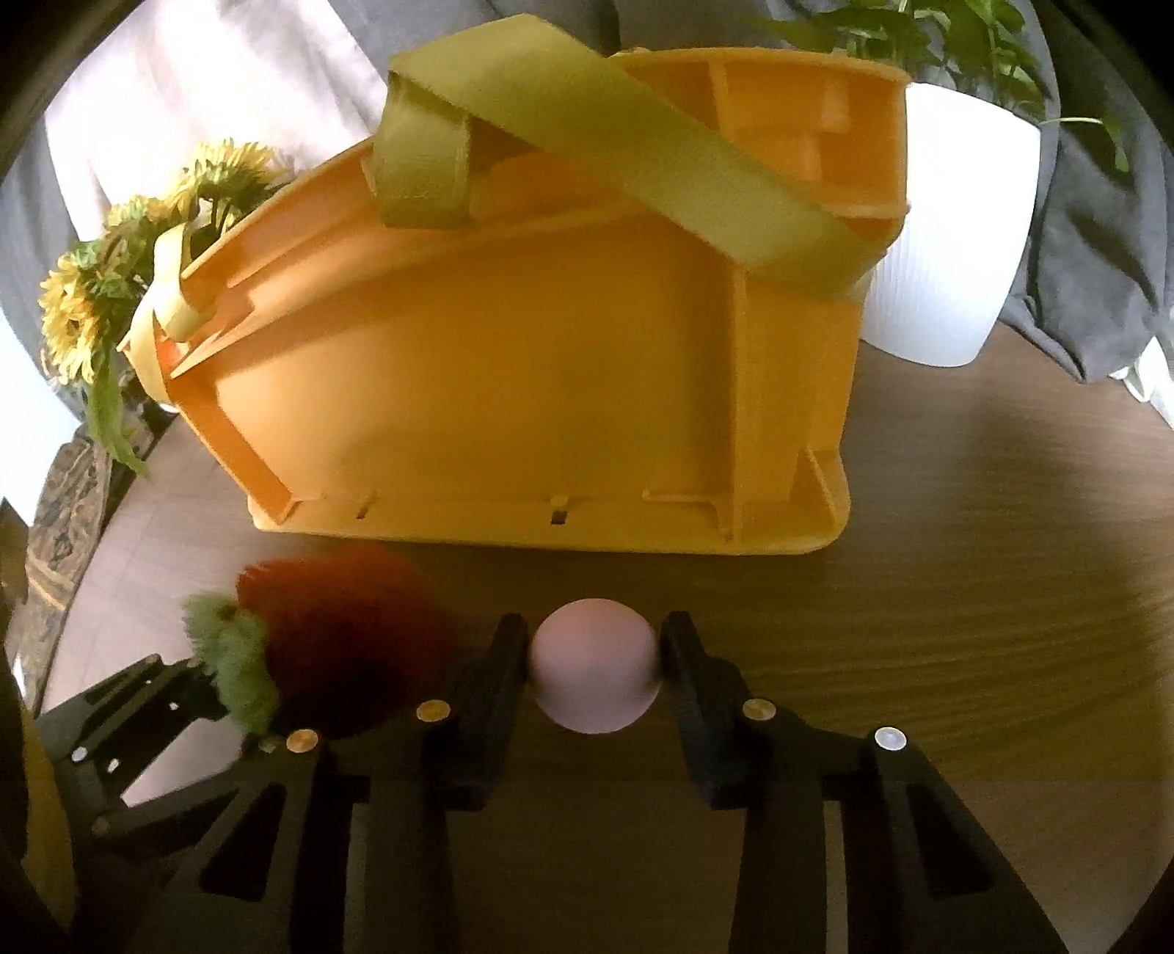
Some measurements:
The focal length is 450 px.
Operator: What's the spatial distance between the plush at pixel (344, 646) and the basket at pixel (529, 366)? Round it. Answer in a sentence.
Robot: I get 10 centimetres.
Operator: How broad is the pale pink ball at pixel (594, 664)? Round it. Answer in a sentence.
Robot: It's about 3 centimetres across.
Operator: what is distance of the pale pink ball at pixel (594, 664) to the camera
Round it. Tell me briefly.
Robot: About 10 centimetres from the camera.
